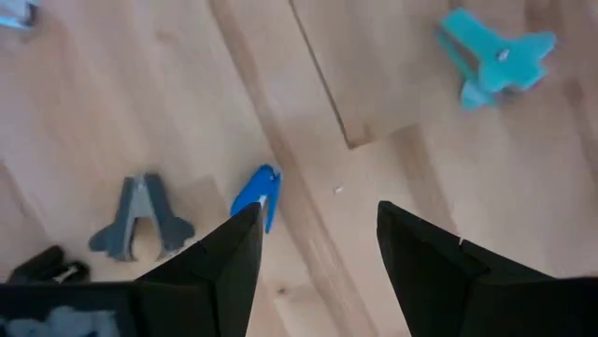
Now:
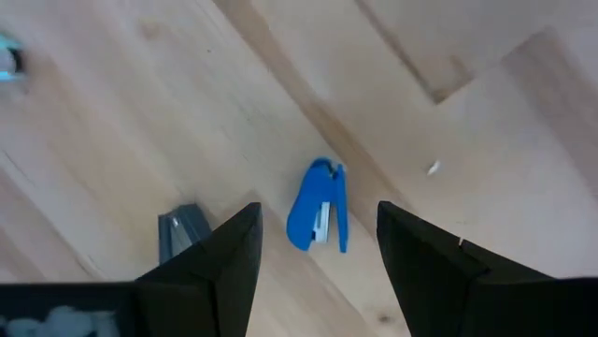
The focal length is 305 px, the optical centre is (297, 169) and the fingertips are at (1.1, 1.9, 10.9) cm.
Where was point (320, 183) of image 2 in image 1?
[263, 182]
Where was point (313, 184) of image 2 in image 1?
[258, 182]
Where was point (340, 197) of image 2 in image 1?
[274, 195]
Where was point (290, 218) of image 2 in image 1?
[234, 203]
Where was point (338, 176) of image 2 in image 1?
[276, 180]
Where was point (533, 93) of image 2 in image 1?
[404, 160]
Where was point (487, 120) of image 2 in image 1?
[376, 168]
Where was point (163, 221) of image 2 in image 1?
[127, 182]
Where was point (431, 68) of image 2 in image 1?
[351, 126]
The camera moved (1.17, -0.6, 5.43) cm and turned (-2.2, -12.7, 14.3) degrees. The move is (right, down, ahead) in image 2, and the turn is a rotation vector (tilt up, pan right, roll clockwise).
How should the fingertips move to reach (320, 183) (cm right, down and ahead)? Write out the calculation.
Same point in image 1: (263, 182)
Lens distortion: small
Corrected for the turn = (263, 182) rotated by (2.2, 12.7, -14.3) degrees = (333, 170)
Shift in x = 333 - 320 = 13 px
Pixels from centre = 333 - 297 = 36 px
Depth = (focal length × move right - pixels from centre × move ahead) / shift = (305 × 1.17 - 36 × 5.43) / 13 = (356.85 - 195.48) / 13 = 161.37 / 13 = 12.4 cm
Right of the camera = (x - centre x) × depth / focal length = (320 - 297) × 12.4 / 305 = 0.9 cm
Down from the camera = (y - centre y) × depth / focal length = (183 - 169) × 12.4 / 305 = 0.6 cm
Offset = (right, down, depth) - fingertips = (0.9, 0.6, 12.4) - (1.1, 1.9, 10.9) = (-0.2, -1.3, 1.5) cm
Between the fingers? no
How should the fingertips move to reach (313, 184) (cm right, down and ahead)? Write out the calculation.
Same point in image 1: (258, 182)
Lens distortion: small
Corrected for the turn = (258, 182) rotated by (2.2, 12.7, -14.3) degrees = (328, 171)
Shift in x = 328 - 313 = 15 px
Pixels from centre = 328 - 297 = 31 px
Depth = (focal length × move right - pixels from centre × move ahead) / shift = (305 × 1.17 - 31 × 5.43) / 15 = (356.85 - 168.33) / 15 = 188.52 / 15 = 12.6 cm
Right of the camera = (x - centre x) × depth / focal length = (313 - 297) × 12.6 / 305 = 0.7 cm
Down from the camera = (y - centre y) × depth / focal length = (184 - 169) × 12.6 / 305 = 0.6 cm
Offset = (right, down, depth) - fingertips = (0.7, 0.6, 12.6) - (1.1, 1.9, 10.9) = (-0.4, -1.3, 1.7) cm
Between the fingers? no
